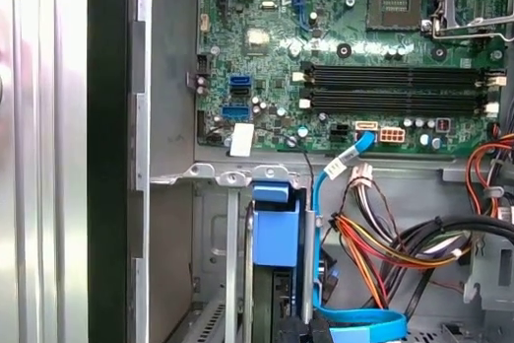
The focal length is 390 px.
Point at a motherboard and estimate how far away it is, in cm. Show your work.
Pixel: (320, 51)
Opposite edges: (198, 44), (504, 50)
Size in pixels = sqrt((504 - 198)**2 + (50 - 44)**2) = 306 px
Physical size ~ 24.4 cm
Distance from the camera = focal length * physical size / size in pixels = 390 * 24.4 / 306 = 31.1 cm
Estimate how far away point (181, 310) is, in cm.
30.3
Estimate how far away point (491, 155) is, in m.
0.308
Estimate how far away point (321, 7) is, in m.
0.312
